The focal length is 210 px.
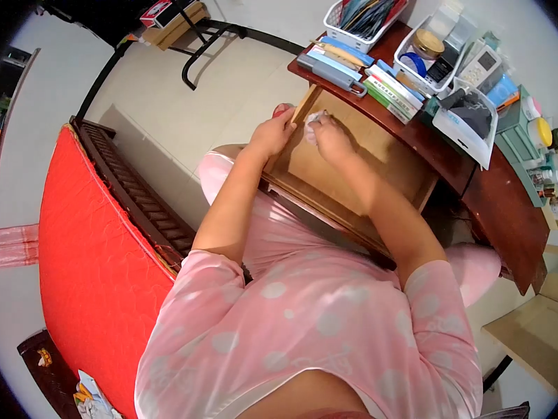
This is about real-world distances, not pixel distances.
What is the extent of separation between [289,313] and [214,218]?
20.8cm

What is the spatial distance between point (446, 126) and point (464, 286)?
36.7cm

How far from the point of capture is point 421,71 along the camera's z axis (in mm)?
294

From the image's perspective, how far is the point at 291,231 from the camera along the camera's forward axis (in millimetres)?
471

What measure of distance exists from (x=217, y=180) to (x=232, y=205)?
0.408 feet

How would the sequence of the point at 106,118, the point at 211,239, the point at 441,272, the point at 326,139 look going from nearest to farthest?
the point at 441,272
the point at 211,239
the point at 326,139
the point at 106,118

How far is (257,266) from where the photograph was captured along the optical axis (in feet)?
1.611

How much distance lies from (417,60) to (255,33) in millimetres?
983

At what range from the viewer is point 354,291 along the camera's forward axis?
0.825 ft

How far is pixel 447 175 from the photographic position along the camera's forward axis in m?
0.334

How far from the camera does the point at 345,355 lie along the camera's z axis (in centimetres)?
17.8

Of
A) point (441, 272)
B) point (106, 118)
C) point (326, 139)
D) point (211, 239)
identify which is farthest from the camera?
point (106, 118)

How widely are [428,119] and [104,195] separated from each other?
1.000m

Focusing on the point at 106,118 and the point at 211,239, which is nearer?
the point at 211,239

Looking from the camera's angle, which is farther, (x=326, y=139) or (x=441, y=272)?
(x=326, y=139)

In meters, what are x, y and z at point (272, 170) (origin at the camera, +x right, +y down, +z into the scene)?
(-0.016, -0.093, 0.512)

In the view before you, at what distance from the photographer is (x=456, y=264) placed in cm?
38.4

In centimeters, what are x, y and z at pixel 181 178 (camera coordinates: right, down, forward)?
(-45.5, -14.4, 92.2)

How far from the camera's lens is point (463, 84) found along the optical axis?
0.285 m

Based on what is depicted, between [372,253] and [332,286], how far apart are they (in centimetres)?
21.2

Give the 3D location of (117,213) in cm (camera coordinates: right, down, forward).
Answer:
(-55.7, 0.7, 58.1)

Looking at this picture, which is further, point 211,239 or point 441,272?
point 211,239

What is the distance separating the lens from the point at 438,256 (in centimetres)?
25.1
